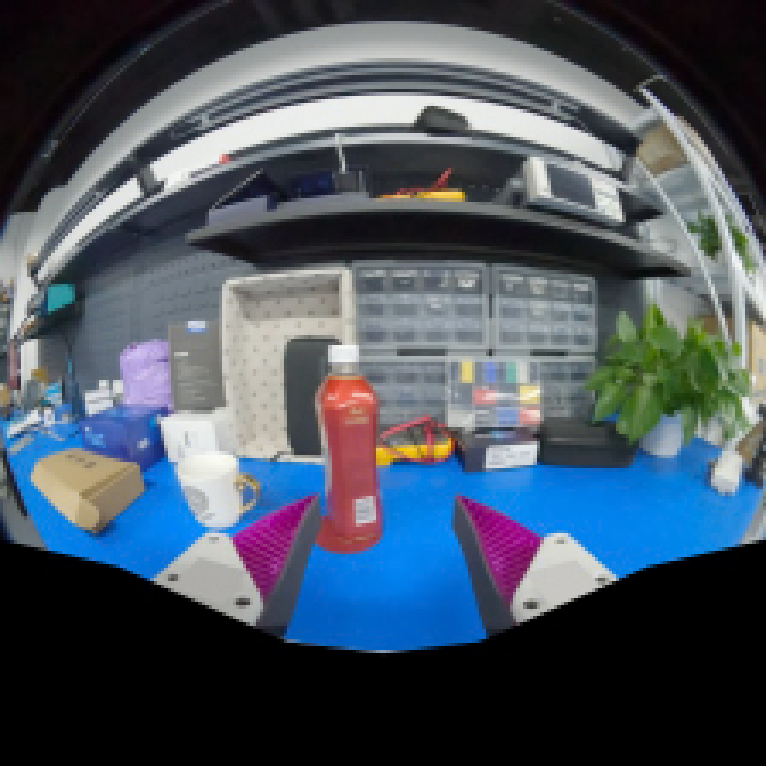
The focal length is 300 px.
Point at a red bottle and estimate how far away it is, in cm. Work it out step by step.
Pixel: (350, 466)
Edge pixels: (324, 450), (375, 448)
Apparent size = sqrt((375 - 324)**2 + (450 - 448)**2) = 51 px
Real size ~ 5.3 cm
Depth = focal length * real size / apparent size = 300 * 5.3 / 51 = 31.2 cm
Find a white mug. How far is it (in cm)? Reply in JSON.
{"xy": [217, 490], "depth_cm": 29.4}
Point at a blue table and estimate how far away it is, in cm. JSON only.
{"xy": [583, 514], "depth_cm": 31.1}
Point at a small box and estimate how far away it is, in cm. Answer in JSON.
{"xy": [504, 449], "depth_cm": 47.9}
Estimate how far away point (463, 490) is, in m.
0.428
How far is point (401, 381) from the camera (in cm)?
60.5
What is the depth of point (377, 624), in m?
0.191
